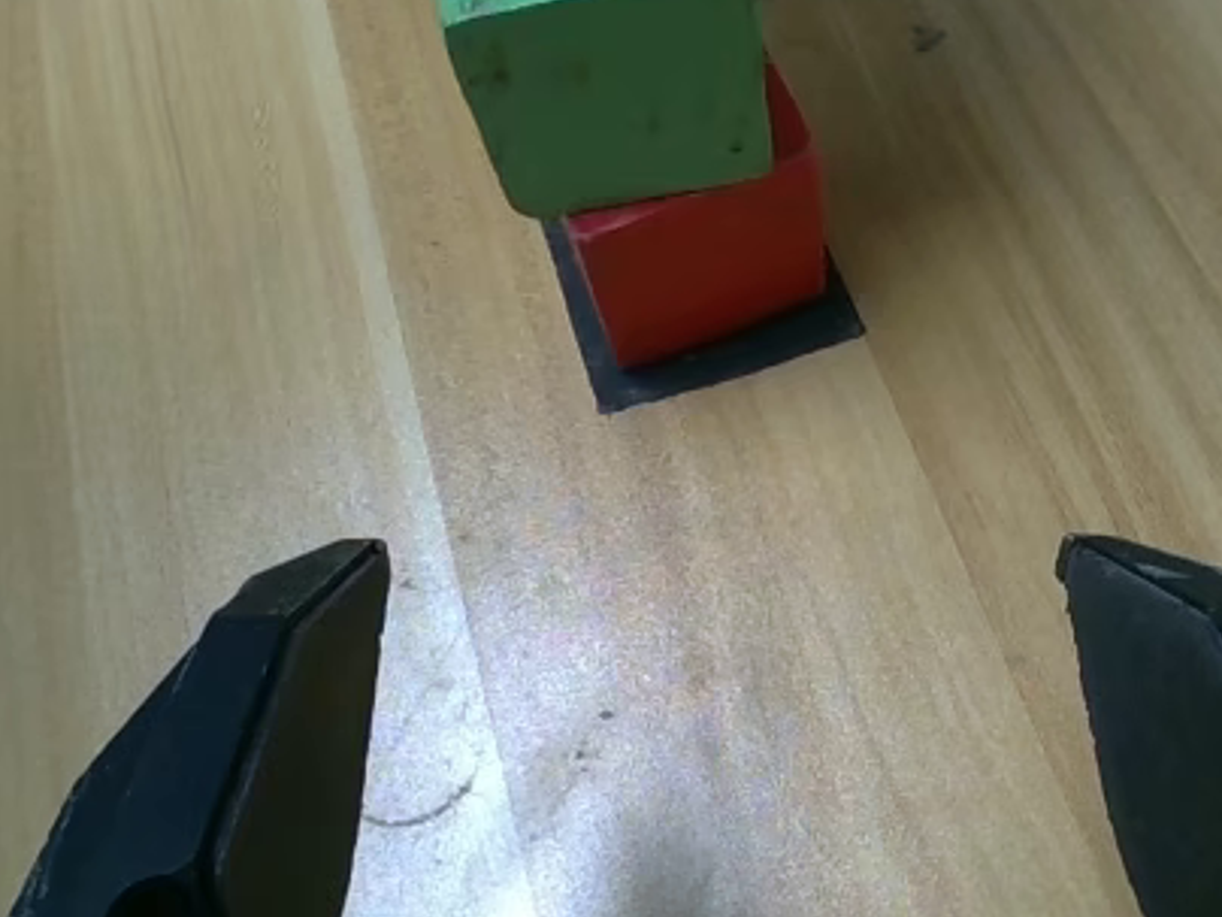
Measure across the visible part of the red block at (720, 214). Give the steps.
Real span ≈ 3.9 cm
Edges: (585, 274), (817, 171)
Apparent span = √((817 - 585)² + (274 - 171)²) = 254 px
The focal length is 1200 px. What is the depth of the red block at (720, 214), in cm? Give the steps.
Distance from the camera = focal length × real span / apparent span = 1200 × 3.9 / 254 = 18.4 cm
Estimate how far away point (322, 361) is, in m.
0.226
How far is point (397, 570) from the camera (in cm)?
20.5
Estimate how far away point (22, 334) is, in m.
0.241
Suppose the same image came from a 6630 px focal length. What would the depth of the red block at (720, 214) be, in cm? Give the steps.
Distance from the camera = focal length × real span / apparent span = 6630 × 3.9 / 254 = 101.8 cm
